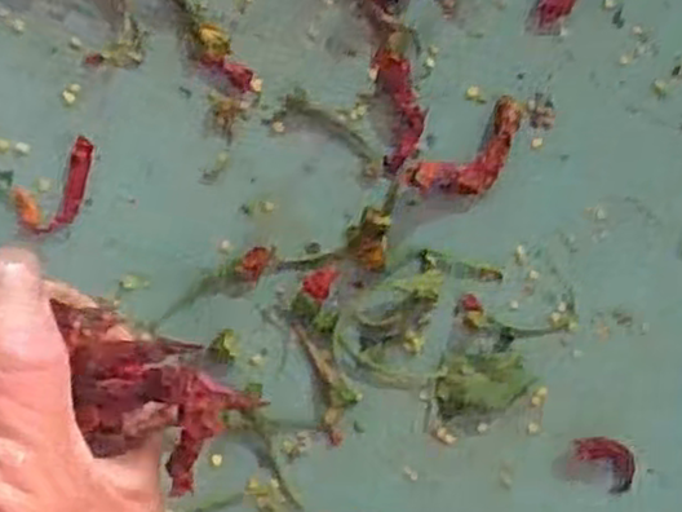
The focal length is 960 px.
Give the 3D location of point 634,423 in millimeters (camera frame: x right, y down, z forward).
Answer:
(105, 60, 341)

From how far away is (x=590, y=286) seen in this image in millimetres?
345

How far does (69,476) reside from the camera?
20.9 centimetres

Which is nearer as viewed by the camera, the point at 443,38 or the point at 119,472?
the point at 119,472

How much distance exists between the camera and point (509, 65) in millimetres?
349

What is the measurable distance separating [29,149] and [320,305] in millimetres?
113

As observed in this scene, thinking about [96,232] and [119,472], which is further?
[96,232]

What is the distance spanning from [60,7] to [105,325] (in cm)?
14.6

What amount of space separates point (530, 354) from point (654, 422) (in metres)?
0.05

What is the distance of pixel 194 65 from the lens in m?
0.34

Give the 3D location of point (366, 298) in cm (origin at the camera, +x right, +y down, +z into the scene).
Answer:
(0.9, 1.5, 33.5)

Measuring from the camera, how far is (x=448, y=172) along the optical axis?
34.2 centimetres

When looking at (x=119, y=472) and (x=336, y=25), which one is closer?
(x=119, y=472)

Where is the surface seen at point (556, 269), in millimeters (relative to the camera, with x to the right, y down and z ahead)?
(78, 5, 346)

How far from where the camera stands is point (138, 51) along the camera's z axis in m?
0.33

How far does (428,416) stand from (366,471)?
2.9cm

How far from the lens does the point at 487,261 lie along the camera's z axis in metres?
0.34

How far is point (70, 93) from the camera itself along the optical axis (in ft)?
1.09

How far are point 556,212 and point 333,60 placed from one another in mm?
97

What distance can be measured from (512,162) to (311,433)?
0.394 feet

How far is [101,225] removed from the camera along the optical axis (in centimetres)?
33.2
